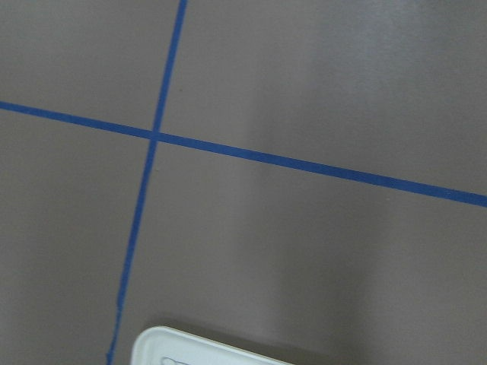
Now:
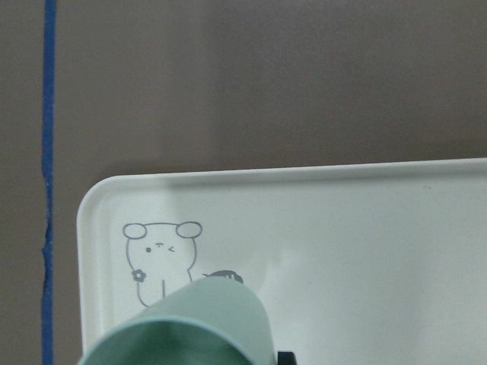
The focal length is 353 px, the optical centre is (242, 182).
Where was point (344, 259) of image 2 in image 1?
out of view
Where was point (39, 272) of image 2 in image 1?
out of view
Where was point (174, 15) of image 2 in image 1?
[257, 236]
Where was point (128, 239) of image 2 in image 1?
out of view
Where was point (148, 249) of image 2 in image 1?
out of view
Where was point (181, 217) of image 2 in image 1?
out of view
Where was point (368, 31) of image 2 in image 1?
[387, 286]
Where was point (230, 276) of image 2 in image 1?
out of view
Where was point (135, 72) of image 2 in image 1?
[224, 265]
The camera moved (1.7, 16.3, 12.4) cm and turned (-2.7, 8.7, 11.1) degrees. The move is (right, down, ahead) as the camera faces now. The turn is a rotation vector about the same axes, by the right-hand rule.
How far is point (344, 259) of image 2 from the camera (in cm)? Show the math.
In image 1: out of view, so can't triangulate
Depth by eye ~ 24.4 cm
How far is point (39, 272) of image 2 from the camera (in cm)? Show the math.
In image 1: out of view, so can't triangulate
Depth by eye ~ 27.7 cm
